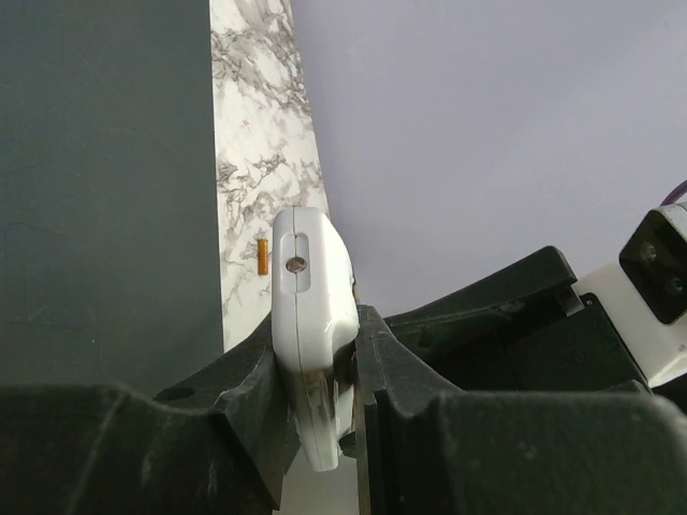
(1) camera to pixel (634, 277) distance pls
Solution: Roughly 194 mm.
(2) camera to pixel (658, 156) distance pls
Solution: Roughly 641 mm.
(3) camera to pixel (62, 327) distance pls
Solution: Roughly 209 mm.
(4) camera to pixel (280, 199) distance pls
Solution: Roughly 577 mm.
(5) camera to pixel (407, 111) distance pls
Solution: Roughly 717 mm.
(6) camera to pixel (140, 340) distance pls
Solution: Roughly 256 mm.
